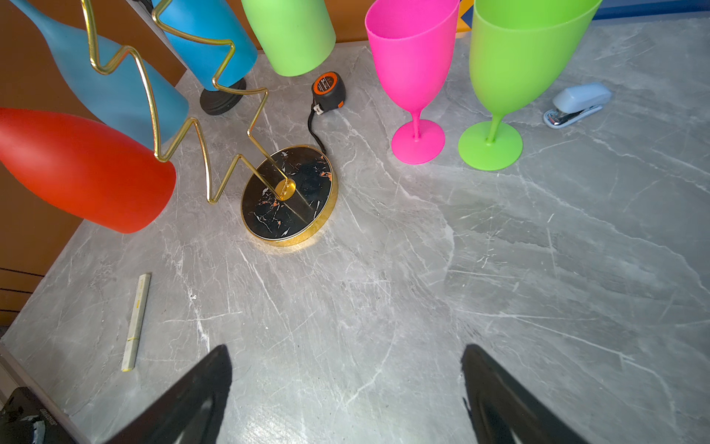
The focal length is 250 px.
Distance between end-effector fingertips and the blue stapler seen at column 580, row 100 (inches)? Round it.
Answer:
14 inches
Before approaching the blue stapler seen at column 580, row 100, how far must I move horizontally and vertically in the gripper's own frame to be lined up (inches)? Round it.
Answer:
10 inches to the right; 3 inches up
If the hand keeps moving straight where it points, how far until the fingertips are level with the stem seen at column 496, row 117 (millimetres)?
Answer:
229 millimetres
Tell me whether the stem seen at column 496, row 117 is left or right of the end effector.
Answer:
right
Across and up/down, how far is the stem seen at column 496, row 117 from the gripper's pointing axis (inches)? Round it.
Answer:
6 inches to the right; 2 inches up
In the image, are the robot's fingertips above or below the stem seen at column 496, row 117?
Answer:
below
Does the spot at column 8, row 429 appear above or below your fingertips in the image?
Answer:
below
